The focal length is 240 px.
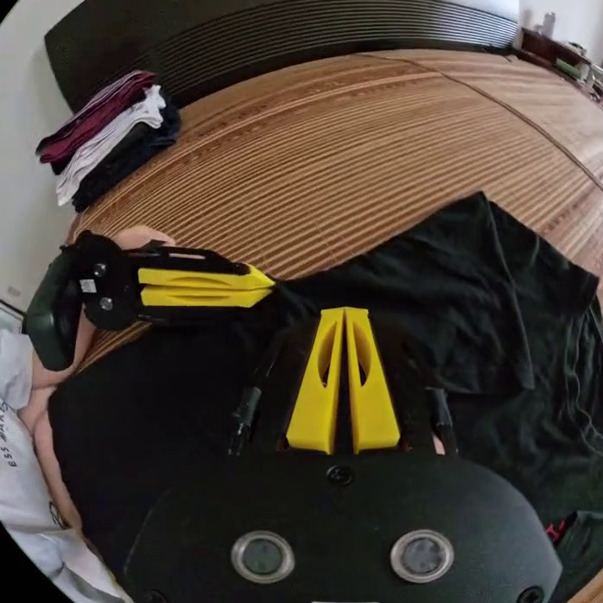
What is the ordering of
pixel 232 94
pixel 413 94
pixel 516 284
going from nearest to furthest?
pixel 516 284 → pixel 413 94 → pixel 232 94

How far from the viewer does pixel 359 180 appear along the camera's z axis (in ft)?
1.472

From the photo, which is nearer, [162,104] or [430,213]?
[430,213]

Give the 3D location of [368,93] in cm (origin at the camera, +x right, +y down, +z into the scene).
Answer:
(19.1, -66.7, 58.4)

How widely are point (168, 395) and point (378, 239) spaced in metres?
0.440

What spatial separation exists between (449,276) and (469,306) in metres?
0.057

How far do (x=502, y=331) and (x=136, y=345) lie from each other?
619 millimetres

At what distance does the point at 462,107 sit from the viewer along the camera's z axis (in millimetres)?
489

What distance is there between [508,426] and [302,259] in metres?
0.412

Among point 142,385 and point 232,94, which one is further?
point 232,94

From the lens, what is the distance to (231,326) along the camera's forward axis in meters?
0.377

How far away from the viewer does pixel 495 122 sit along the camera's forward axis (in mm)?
443

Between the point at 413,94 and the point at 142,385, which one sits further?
the point at 413,94

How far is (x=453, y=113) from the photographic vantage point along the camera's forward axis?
1.578 feet

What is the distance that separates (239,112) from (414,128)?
0.589 m

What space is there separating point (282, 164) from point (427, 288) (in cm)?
42.0

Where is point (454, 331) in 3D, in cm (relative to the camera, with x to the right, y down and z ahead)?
(21.5, 4.6, 29.9)

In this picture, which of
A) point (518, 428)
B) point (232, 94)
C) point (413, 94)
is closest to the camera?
point (518, 428)

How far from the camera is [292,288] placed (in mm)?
376

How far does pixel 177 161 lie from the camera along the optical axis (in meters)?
0.630

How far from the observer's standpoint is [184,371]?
0.367 m

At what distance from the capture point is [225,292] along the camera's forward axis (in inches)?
13.63

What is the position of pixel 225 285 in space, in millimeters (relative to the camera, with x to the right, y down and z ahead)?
(-108, -22, 342)
